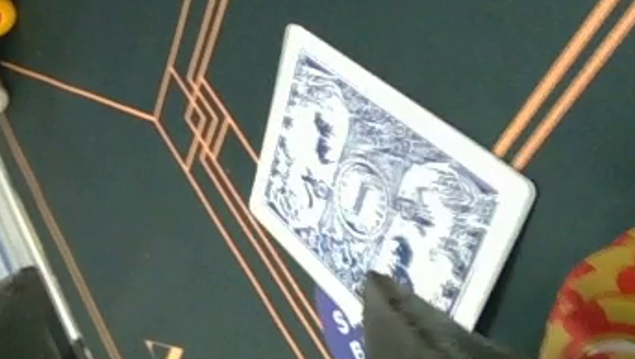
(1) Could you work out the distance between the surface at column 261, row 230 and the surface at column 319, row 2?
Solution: 3.2 in
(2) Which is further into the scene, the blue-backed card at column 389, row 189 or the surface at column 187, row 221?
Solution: the surface at column 187, row 221
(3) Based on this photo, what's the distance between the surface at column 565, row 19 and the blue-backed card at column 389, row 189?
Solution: 2.5 in
